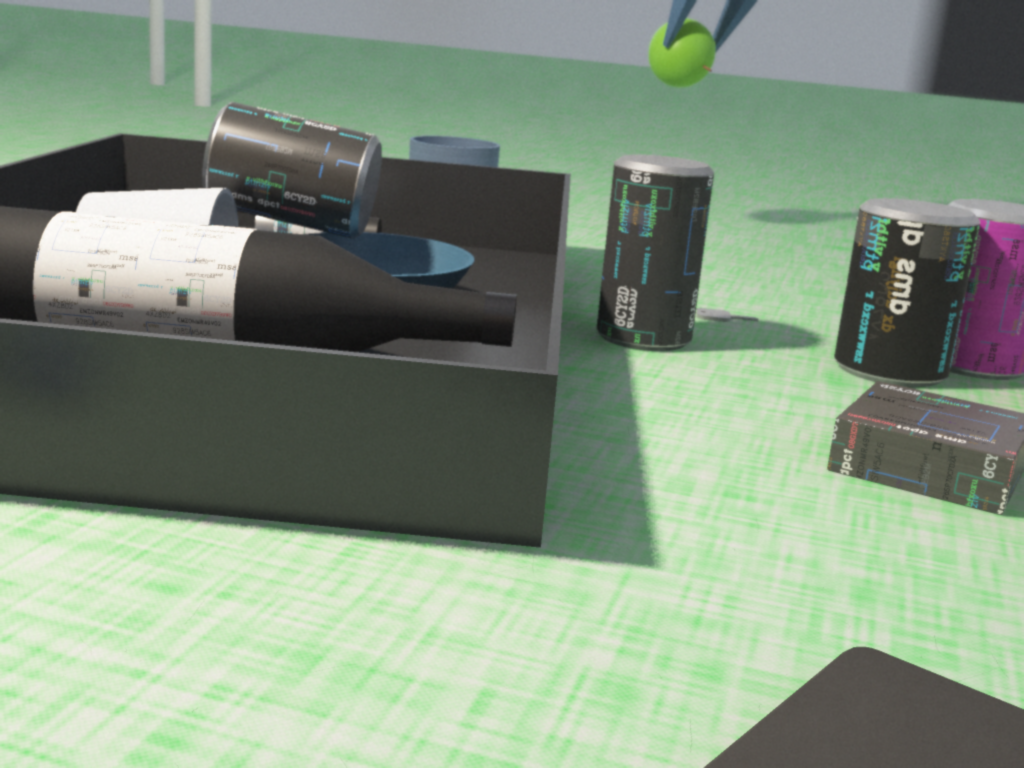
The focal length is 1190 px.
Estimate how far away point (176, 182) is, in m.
1.058
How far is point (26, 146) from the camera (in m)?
1.436
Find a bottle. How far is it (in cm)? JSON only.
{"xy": [225, 285], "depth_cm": 64.5}
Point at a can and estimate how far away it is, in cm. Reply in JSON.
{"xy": [654, 251], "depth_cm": 77.0}
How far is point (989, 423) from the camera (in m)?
0.606
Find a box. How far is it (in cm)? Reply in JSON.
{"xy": [931, 446], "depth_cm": 57.6}
